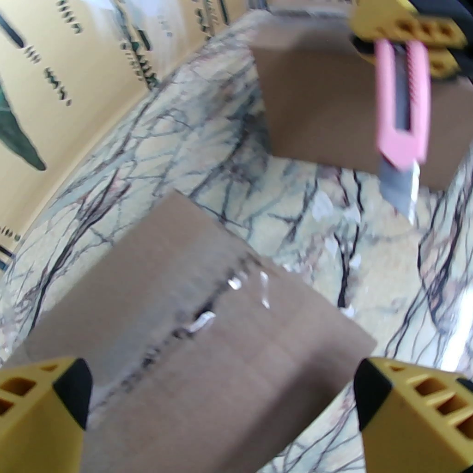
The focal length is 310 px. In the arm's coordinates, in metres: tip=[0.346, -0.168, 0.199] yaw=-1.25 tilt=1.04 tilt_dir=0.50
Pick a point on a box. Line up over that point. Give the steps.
Box: at (218, 398)
Where the gripper would land: (225, 373)
Offset right in the picture ≈ -0.003 m
Offset up in the picture ≈ -0.010 m
Picture right, in the arm's axes = (cos(yaw), sin(yaw)) = (cos(-1.25), sin(-1.25)) = (0.315, -0.949)
Picture up, in the arm's axes = (-sin(yaw), cos(yaw)) = (0.949, 0.315)
Move = offset right · picture right + offset up · picture up = -0.003 · (0.315, -0.949) + (-0.010) · (0.949, 0.315) = (-0.010, 0.000) m
Goal = tip + move = (0.346, -0.168) + (-0.010, 0.000) = (0.336, -0.168) m
Length of the move = √((-0.010)² + 0.000²) = 0.010 m
Already lined up (within 0.02 m)? 0.010 < 0.02, so yes
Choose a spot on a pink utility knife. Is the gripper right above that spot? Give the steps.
Pink utility knife: at (403, 77)
Where the gripper would land: (225, 373)
Offset right in the picture ≈ 0.104 m
Offset up in the picture ≈ 0.114 m
Picture right, in the arm's axes = (cos(yaw), sin(yaw)) = (cos(-1.25), sin(-1.25)) = (0.315, -0.949)
Picture up, in the arm's axes = (-sin(yaw), cos(yaw)) = (0.949, 0.315)
Move = offset right · picture right + offset up · picture up = 0.104 · (0.315, -0.949) + 0.114 · (0.949, 0.315) = (0.141, -0.063) m
Goal = tip + move = (0.346, -0.168) + (0.141, -0.063) = (0.487, -0.231) m
Length of the move = √(0.141² + (-0.063)²) = 0.154 m
Lined up (within 0.02 m)? 0.154 ≥ 0.02, so no
